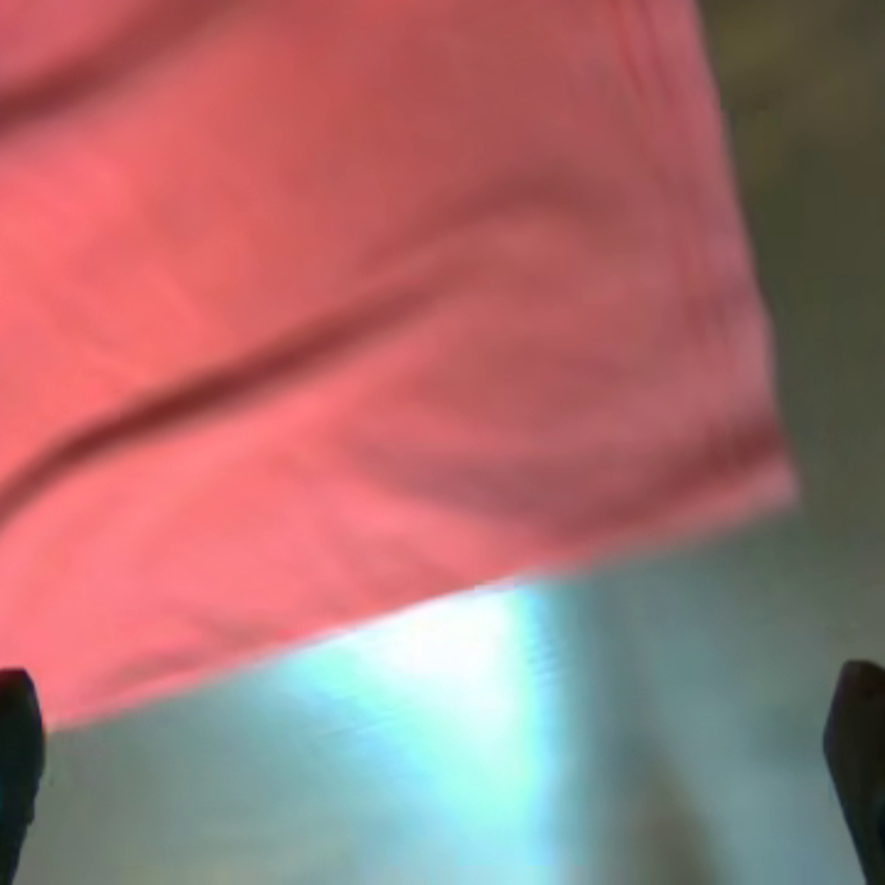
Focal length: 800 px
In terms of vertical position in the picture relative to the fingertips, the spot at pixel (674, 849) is further down.
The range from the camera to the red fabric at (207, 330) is 22.7 cm.
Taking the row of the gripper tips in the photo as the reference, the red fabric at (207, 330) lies above it.
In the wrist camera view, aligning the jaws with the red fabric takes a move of 6.4 cm left and 0.5 cm up.
